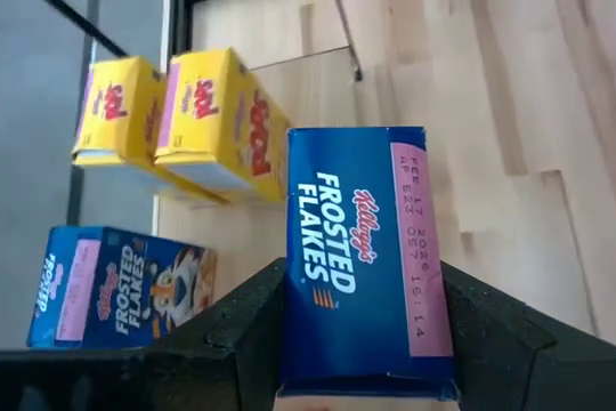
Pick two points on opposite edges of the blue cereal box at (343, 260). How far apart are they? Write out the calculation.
Real size ~ 3.6 cm
Edges: (288, 259), (438, 263)
Size in the image = sqrt((438 - 288)**2 + (263 - 259)**2) = 150 px
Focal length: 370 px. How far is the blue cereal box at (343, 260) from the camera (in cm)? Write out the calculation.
Depth = focal length * real size / size in the image = 370 * 3.6 / 150 = 8.9 cm
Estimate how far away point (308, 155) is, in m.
0.096
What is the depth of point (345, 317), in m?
0.083
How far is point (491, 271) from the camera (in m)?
0.303
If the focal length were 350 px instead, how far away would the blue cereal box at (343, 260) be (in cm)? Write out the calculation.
Depth = focal length * real size / size in the image = 350 * 3.6 / 150 = 8.4 cm
